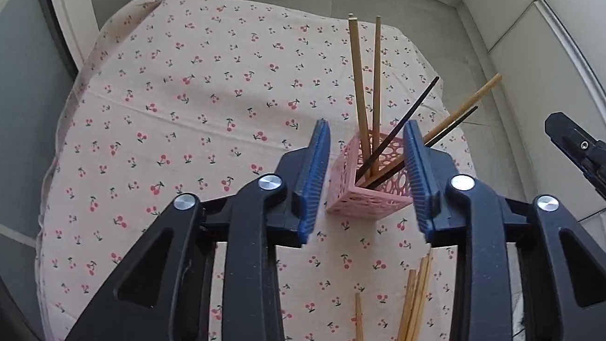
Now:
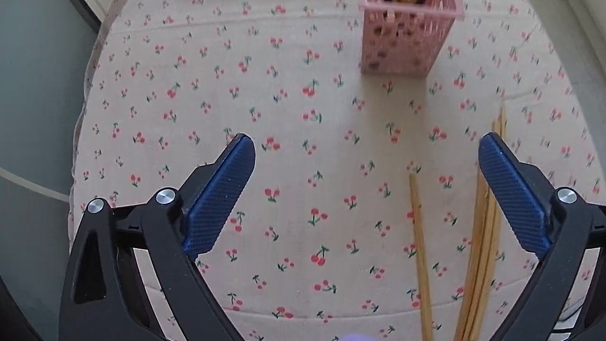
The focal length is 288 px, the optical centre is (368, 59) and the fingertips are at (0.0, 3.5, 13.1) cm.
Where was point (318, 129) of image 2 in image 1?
[288, 252]
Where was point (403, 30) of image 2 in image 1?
[371, 201]
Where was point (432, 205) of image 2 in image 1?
[370, 314]
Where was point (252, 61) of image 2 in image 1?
[233, 182]
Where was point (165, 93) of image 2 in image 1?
[148, 187]
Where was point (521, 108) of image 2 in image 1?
[446, 248]
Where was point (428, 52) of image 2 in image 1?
[384, 211]
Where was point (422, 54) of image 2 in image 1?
[378, 211]
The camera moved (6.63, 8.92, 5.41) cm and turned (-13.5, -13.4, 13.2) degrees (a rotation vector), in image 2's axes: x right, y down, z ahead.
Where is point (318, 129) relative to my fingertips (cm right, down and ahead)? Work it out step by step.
In image 1: (288, 252)
Lens distortion: too large to triangulate
Estimated depth: about 25.0 cm
Right of the camera: about -4.5 cm
Down from the camera: about 6.3 cm
From the fingertips = (right, down, depth) - fingertips = (-4.5, 6.3, 25.0) - (0.0, 3.5, 13.1) = (-4.5, 2.8, 11.9) cm
Would the fingertips close on that exact spot? no
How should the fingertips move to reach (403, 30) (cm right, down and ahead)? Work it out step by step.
In image 1: (371, 201)
Lens distortion: too large to triangulate
Estimated depth: about 22.0 cm
Right of the camera = (x - centre x) * depth / focal length = (403 - 368) * 22.0 / 288 = 2.7 cm
Down from the camera = (y - centre y) * depth / focal length = (30 - 59) * 22.0 / 288 = -2.2 cm
From the fingertips = (right, down, depth) - fingertips = (2.7, -2.2, 22.0) - (0.0, 3.5, 13.1) = (2.7, -5.7, 8.9) cm
Would the fingertips close on that exact spot? no
